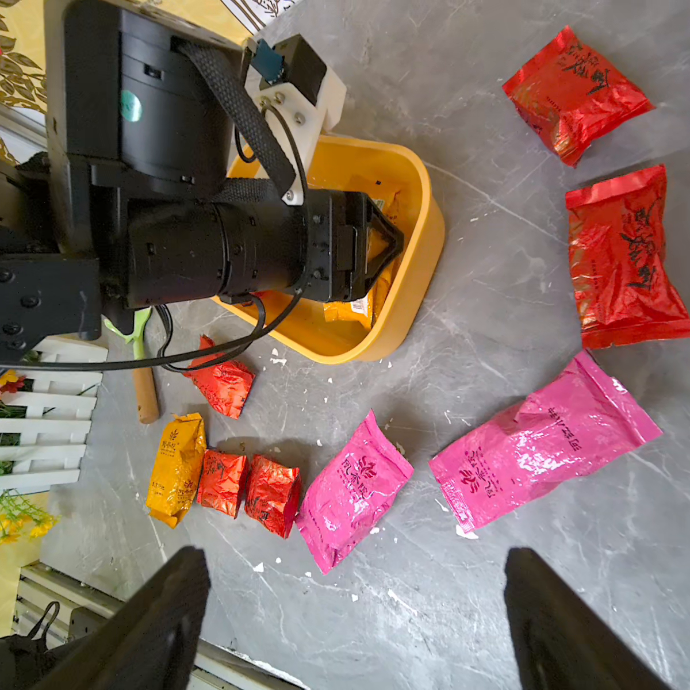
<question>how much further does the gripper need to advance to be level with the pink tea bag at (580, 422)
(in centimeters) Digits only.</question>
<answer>11.7</answer>
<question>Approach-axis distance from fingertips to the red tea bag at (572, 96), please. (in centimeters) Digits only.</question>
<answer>24.1</answer>
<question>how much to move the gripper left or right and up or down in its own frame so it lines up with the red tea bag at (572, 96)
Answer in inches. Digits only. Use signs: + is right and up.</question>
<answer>5.8, 4.4</answer>
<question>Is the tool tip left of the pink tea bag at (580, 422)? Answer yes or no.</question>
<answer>yes</answer>
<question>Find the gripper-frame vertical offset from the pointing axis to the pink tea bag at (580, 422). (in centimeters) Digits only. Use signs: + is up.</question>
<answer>-4.6</answer>
